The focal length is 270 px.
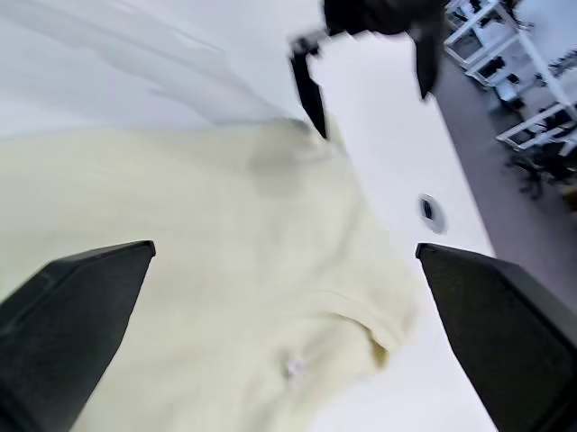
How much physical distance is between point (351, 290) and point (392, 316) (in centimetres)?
5.2

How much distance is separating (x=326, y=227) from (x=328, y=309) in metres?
0.072

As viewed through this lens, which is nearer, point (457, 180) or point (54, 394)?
point (54, 394)

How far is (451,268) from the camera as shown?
82 millimetres

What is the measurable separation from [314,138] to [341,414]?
0.244 m

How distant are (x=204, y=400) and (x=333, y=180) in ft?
0.698

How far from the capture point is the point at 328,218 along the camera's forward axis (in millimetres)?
252

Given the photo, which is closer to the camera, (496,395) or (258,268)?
(496,395)

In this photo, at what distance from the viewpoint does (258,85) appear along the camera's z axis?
0.896 feet

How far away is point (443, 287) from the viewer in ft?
0.284

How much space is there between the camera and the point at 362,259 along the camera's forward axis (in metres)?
0.256

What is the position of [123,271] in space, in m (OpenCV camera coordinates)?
(-0.050, 0.012, 0.082)

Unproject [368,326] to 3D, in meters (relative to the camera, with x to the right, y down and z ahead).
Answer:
(0.067, 0.080, 0.230)

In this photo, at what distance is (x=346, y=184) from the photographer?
0.286 meters

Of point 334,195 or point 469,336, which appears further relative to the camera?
point 334,195

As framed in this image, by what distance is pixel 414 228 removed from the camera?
0.326m

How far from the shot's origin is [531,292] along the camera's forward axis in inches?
2.29
